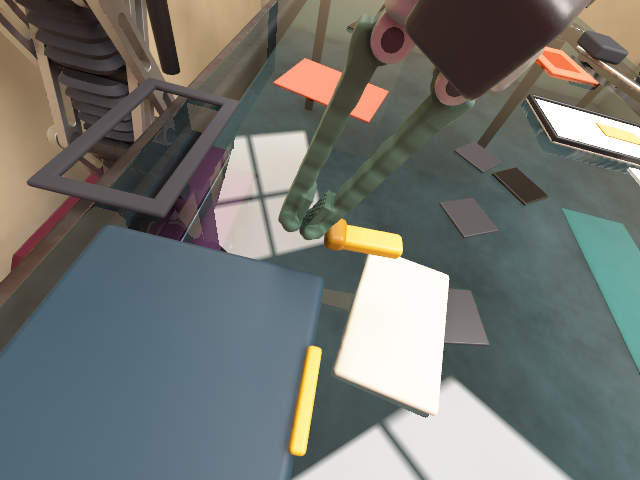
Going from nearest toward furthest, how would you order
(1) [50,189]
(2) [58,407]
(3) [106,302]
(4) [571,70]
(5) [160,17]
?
1. (2) [58,407]
2. (3) [106,302]
3. (1) [50,189]
4. (5) [160,17]
5. (4) [571,70]

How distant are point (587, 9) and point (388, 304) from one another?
3.559 meters

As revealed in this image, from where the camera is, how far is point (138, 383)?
0.169m

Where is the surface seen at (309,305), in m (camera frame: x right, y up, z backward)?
(-0.008, -0.049, -0.217)

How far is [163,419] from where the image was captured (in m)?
0.162

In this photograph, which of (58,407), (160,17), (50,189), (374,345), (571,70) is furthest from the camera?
(571,70)

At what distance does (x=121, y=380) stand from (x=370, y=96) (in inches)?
21.39

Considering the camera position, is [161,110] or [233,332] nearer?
[233,332]

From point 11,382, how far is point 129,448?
0.249 feet

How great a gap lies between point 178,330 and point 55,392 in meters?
0.066

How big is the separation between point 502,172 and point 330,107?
0.425 m

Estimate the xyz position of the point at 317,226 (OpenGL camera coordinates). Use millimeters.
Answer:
(-2, 10, -221)

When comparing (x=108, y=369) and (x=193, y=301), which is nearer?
(x=108, y=369)

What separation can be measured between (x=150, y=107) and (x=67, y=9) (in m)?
0.196

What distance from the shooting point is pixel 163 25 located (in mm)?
442

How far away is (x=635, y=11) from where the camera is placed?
234.4 cm

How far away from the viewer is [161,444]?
0.155 meters

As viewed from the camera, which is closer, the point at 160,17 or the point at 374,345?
the point at 374,345

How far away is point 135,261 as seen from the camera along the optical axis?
21.2 cm

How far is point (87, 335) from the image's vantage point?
0.586 ft

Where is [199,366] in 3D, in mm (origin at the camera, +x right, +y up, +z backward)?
(-74, -78, -180)

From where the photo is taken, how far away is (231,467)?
15.5 centimetres

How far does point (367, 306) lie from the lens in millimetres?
277
